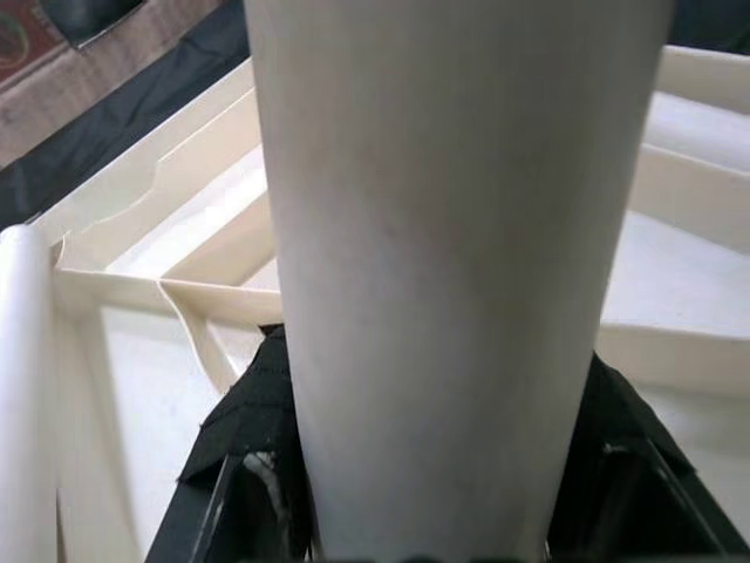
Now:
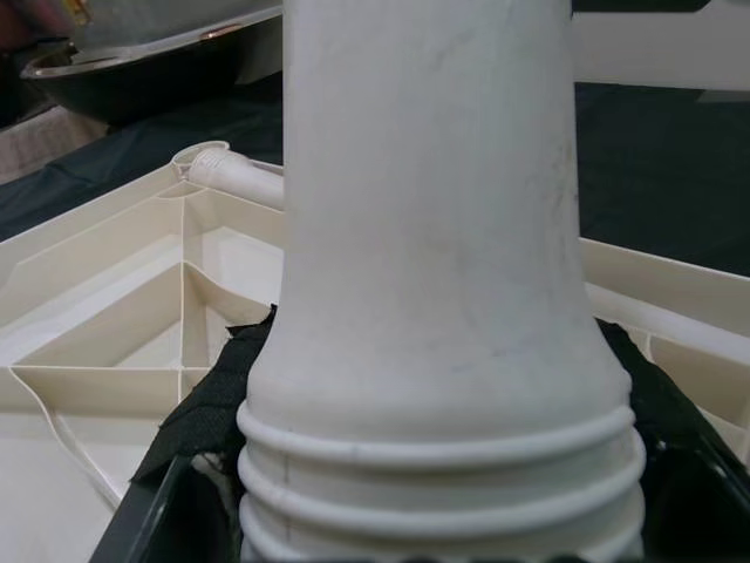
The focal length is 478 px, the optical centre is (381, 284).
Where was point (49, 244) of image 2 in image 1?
[184, 136]
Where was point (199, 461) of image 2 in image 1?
on the gripper
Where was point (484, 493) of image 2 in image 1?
out of view
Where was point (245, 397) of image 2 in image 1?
on the gripper
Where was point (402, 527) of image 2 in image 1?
out of view
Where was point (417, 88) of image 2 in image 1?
out of view
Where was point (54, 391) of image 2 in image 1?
[199, 302]
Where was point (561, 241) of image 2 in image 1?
moved
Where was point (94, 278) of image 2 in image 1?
[227, 172]
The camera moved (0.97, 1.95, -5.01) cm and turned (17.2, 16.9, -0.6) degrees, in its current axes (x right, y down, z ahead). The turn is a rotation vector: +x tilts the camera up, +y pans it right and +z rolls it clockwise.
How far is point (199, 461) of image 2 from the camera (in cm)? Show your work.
Match in image 1: it moves with the camera, so can't triangulate
Depth ≈ 6.0 cm
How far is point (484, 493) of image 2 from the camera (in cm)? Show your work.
Match in image 1: out of view, so can't triangulate
Depth ≈ 5.5 cm
